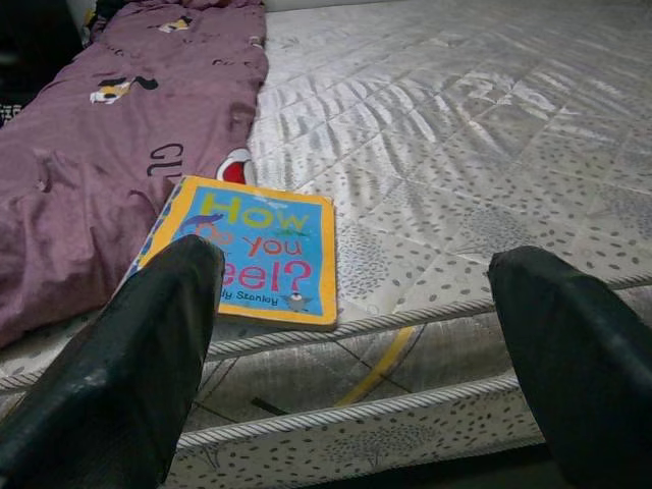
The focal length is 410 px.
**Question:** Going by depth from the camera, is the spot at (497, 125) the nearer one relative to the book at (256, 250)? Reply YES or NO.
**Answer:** NO.

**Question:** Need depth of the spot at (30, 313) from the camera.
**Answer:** Approximately 32.5 centimetres.

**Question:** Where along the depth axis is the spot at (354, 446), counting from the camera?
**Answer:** The depth is 38.5 centimetres.

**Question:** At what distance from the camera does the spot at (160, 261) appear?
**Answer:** I'd say 8.1 centimetres.

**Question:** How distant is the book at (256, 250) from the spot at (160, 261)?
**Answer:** roughly 30.7 centimetres

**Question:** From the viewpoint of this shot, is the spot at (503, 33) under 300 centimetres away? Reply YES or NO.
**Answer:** YES.

